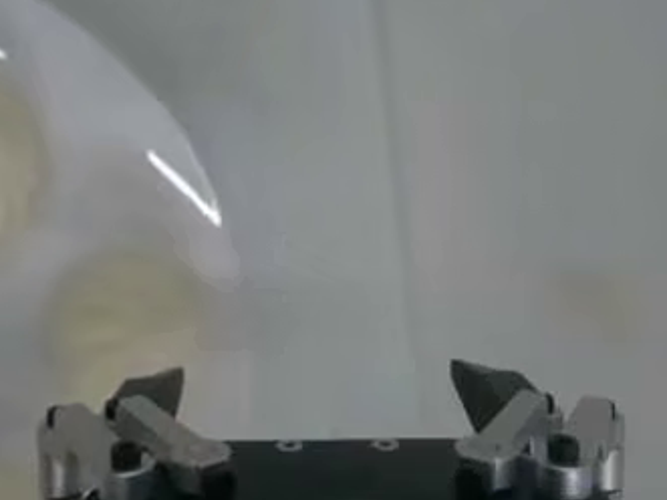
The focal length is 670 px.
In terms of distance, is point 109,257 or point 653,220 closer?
point 109,257

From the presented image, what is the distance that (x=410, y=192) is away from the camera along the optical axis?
1.832 feet

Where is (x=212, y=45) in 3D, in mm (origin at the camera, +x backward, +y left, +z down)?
(-439, 82, -138)

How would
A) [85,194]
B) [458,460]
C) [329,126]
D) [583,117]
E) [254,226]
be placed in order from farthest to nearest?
[329,126] > [583,117] > [254,226] > [85,194] > [458,460]

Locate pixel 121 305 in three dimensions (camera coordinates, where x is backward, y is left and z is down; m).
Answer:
(-0.336, 0.109, 0.028)

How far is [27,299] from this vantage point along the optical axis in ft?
0.985

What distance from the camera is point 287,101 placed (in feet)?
1.605

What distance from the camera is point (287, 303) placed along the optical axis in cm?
44.9

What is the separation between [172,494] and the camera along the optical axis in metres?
0.148

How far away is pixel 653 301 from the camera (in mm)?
442

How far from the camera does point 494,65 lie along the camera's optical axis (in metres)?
0.522

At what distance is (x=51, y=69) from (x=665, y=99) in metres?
0.382

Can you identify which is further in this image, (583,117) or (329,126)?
(329,126)

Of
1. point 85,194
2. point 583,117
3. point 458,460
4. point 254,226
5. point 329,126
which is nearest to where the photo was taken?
point 458,460

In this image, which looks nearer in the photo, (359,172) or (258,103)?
(258,103)

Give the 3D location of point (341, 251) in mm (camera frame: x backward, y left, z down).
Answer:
(-506, -5, 0)

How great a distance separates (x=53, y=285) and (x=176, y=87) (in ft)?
0.509

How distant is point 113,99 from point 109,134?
18 mm

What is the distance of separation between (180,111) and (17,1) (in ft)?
0.365

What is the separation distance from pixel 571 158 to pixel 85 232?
0.336m

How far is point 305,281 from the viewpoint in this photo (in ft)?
1.529

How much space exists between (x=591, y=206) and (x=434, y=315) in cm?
14.4

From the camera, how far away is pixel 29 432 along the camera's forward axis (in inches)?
11.43
